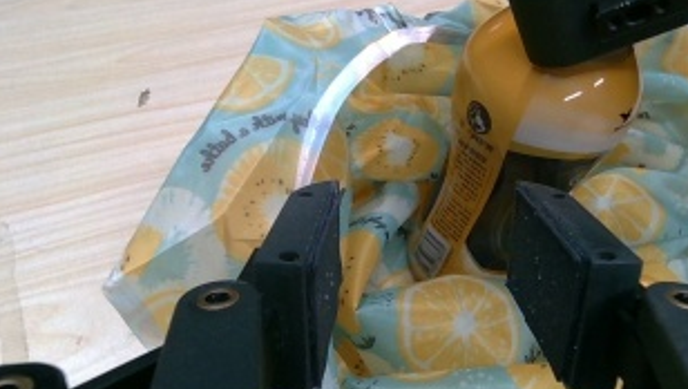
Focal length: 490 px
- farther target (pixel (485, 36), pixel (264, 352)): Pixel (485, 36).
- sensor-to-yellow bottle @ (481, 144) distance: 16 centimetres.
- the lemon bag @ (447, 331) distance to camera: 16 centimetres.
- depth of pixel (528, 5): 12 centimetres.
